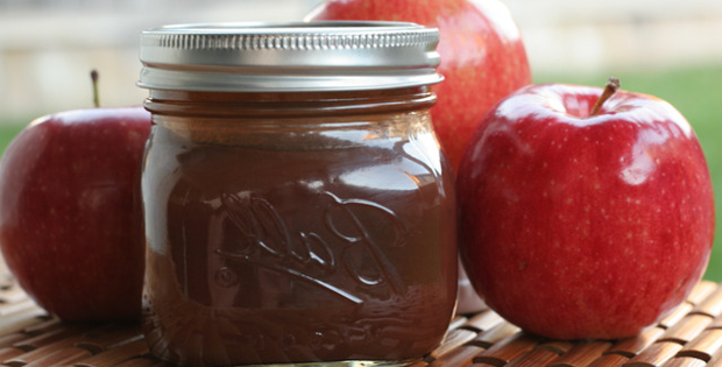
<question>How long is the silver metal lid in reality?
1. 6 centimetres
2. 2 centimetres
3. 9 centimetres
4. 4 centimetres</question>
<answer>3. 9 centimetres</answer>
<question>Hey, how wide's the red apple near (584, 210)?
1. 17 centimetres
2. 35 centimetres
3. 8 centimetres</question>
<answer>3. 8 centimetres</answer>
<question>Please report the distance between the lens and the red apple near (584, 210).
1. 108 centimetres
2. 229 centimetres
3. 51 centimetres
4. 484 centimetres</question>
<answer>3. 51 centimetres</answer>
